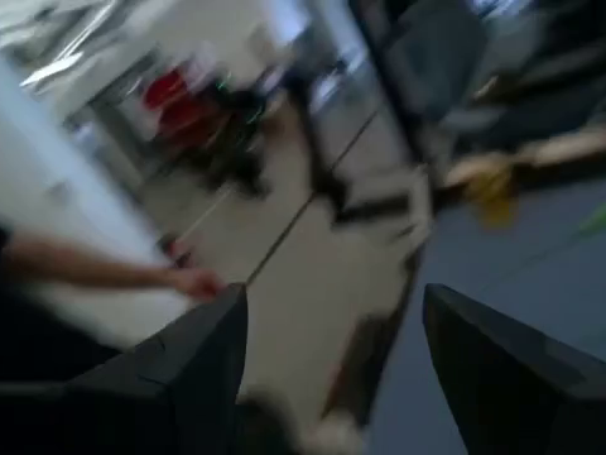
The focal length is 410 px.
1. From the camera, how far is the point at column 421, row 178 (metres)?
0.85 metres
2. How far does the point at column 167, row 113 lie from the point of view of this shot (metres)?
4.72 metres
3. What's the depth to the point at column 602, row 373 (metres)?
0.06 metres
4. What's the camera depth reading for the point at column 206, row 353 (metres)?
0.07 metres
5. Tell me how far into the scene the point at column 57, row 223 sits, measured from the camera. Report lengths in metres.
2.26 metres
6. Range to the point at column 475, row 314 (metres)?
0.09 metres
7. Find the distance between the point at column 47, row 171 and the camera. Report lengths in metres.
2.28 metres
